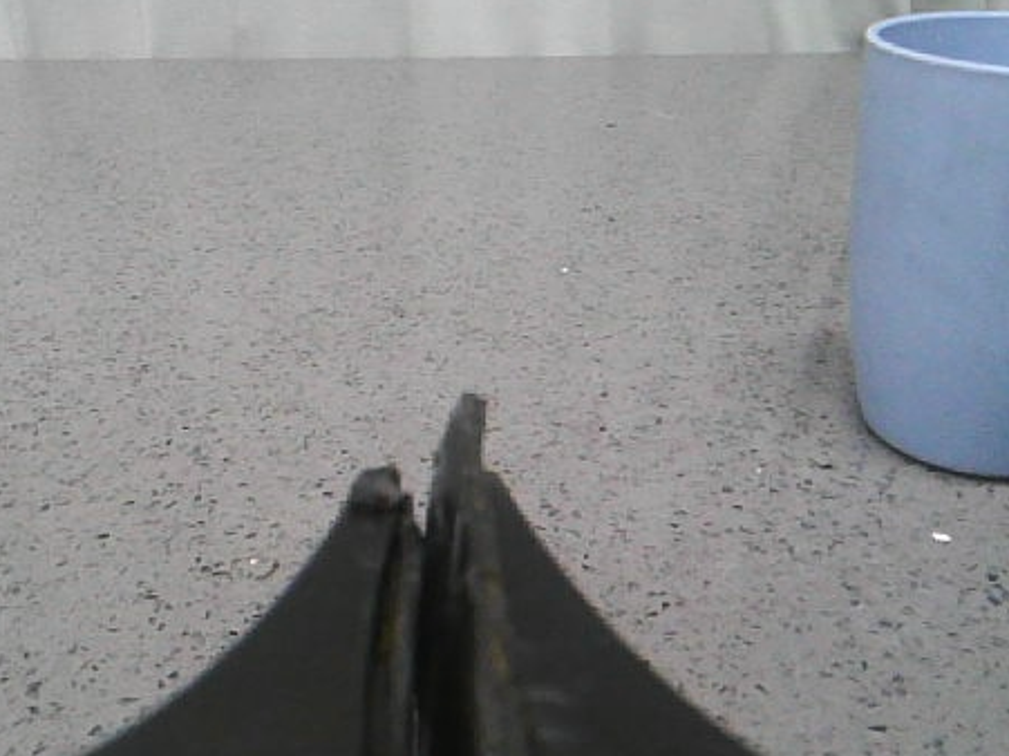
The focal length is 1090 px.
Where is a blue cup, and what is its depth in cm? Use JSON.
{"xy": [1003, 238], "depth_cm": 24.6}
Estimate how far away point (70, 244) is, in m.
0.45
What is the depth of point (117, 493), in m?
0.28
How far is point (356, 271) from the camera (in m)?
0.41
